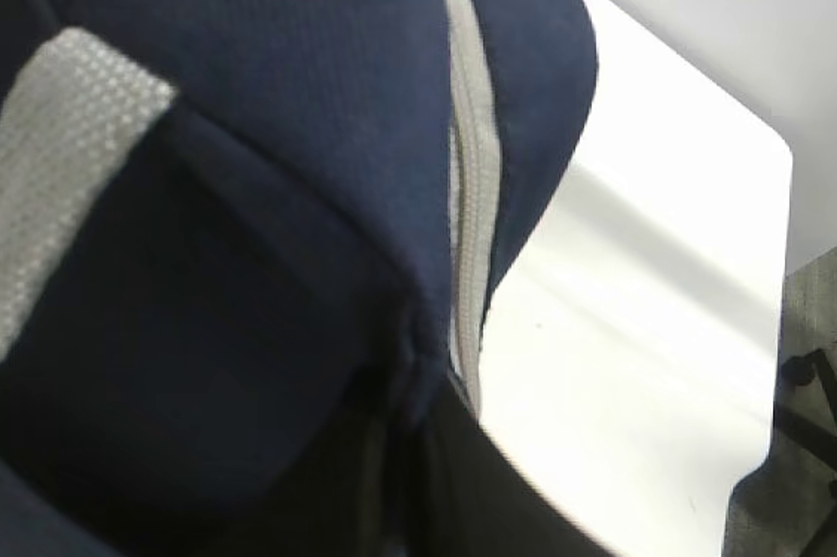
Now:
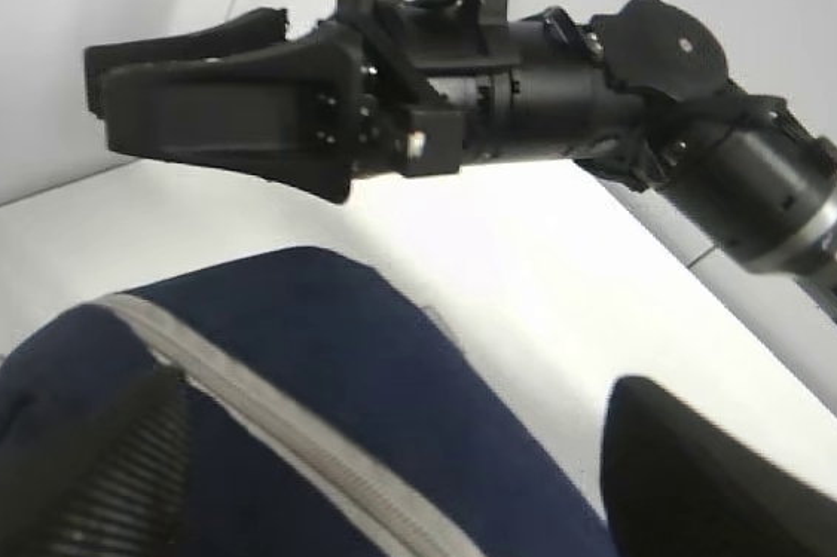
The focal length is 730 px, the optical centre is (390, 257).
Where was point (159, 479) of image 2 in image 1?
on the gripper
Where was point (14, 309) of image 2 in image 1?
out of view
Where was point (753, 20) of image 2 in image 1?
out of view
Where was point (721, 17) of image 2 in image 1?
out of view
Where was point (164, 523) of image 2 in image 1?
on the gripper
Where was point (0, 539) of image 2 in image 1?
on the gripper
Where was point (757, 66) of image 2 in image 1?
out of view
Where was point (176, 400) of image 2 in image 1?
on the gripper
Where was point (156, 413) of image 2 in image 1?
on the gripper
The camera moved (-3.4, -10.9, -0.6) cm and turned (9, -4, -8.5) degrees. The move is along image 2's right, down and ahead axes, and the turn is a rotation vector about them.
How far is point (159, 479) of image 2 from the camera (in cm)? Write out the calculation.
Match in image 1: it moves with the camera, so can't triangulate
Estimated depth ≈ 10.7 cm
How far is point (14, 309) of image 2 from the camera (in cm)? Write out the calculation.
Match in image 1: out of view, so can't triangulate
Estimated depth ≈ 38.1 cm
